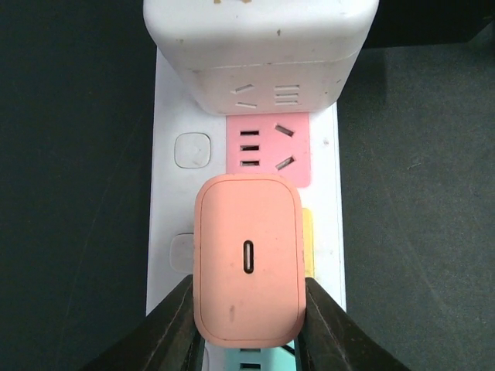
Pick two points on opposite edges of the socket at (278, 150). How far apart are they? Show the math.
Real span ≈ 3.3 cm
Opposite edges: (227, 150), (309, 150)
Span in the image = 309 - 227 = 82 px
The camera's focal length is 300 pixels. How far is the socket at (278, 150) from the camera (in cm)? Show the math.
Distance from the camera = focal length * real span / span in the image = 300 * 3.3 / 82 = 12.1 cm
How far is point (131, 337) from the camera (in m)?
0.059
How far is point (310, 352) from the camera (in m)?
0.078
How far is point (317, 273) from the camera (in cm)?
11.4
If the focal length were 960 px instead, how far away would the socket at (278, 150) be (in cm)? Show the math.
Distance from the camera = focal length * real span / span in the image = 960 * 3.3 / 82 = 38.6 cm
